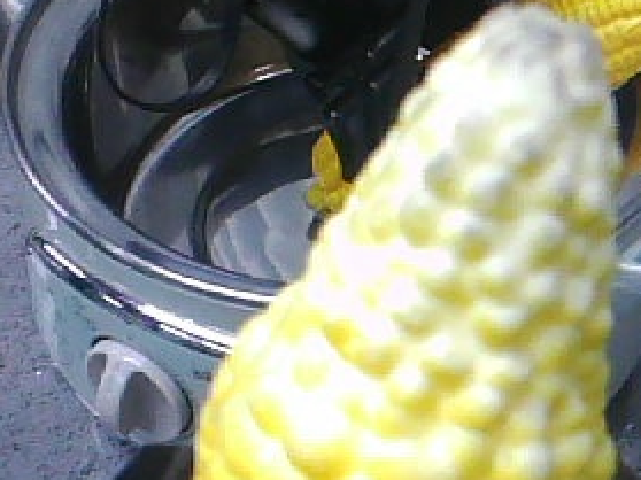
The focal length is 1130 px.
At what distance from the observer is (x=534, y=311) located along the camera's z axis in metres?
0.092

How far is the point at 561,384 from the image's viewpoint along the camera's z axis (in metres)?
0.096

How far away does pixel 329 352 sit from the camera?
97 millimetres

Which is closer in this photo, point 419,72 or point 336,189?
point 419,72

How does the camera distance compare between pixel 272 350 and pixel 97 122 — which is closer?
pixel 272 350

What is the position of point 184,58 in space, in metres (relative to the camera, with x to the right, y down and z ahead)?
(-0.057, -0.077, 0.482)

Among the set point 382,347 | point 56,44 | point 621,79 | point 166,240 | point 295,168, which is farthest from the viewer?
point 295,168

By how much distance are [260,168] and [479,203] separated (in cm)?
41.4

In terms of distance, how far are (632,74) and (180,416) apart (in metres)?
0.187

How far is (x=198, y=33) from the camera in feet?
1.581

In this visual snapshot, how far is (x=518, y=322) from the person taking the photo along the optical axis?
92mm

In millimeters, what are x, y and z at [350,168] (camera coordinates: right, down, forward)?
(11, -25, 393)

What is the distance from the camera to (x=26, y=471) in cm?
44.4

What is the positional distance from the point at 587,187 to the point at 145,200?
391mm

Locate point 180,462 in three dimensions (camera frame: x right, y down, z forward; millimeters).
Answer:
(-13, 21, 110)

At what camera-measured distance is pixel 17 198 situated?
0.544m

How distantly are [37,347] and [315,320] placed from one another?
0.404 metres

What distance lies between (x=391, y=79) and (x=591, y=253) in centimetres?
27.4

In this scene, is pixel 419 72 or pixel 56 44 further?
pixel 56 44

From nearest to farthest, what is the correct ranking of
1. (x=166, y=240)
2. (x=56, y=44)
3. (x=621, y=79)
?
(x=621, y=79) → (x=56, y=44) → (x=166, y=240)

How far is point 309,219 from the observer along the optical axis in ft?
1.608

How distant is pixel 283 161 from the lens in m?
0.506

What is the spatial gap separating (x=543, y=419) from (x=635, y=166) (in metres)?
0.286
